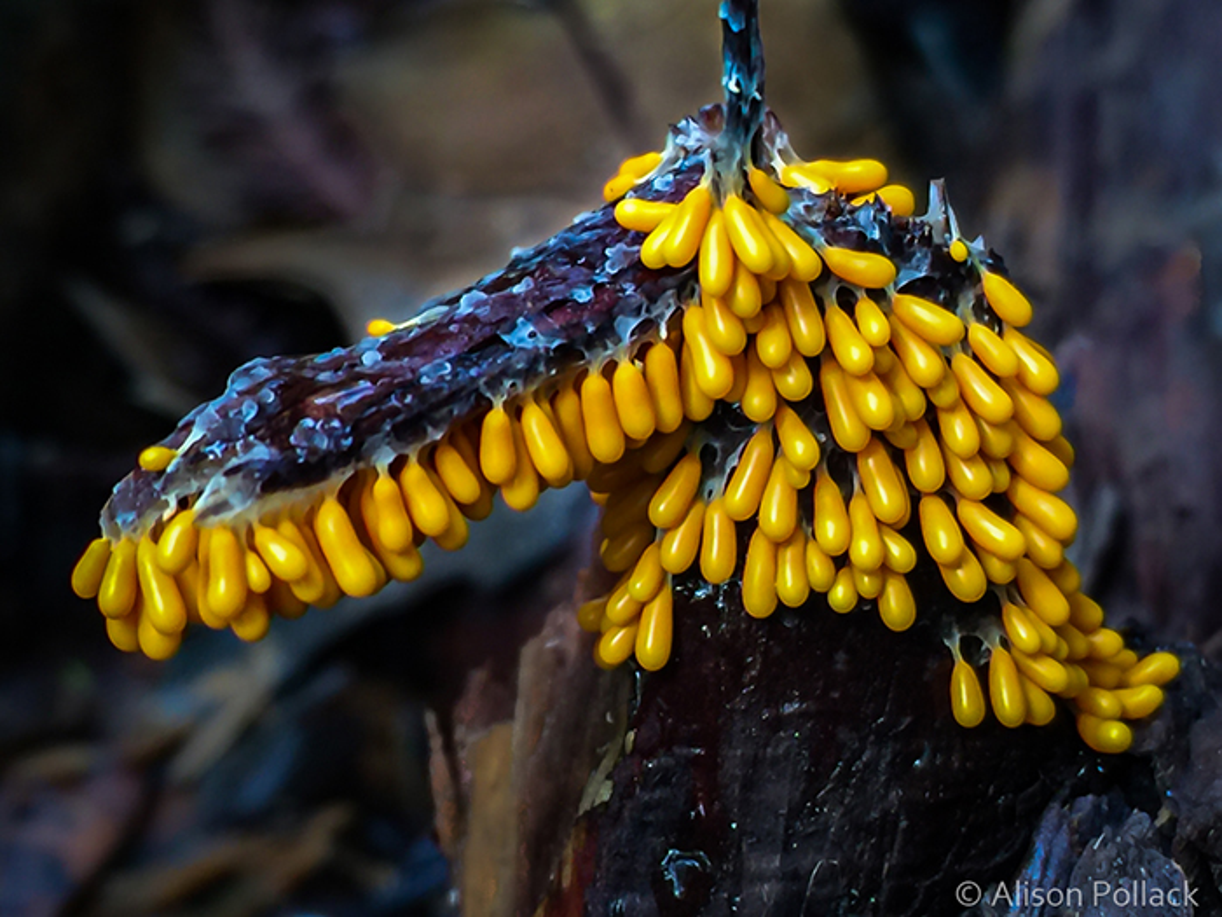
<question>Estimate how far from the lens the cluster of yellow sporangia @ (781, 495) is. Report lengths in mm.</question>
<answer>32</answer>
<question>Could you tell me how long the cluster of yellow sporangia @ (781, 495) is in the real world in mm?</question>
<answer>20</answer>
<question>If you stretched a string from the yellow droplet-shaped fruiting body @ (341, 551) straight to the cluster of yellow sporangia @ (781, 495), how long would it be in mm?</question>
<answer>9</answer>
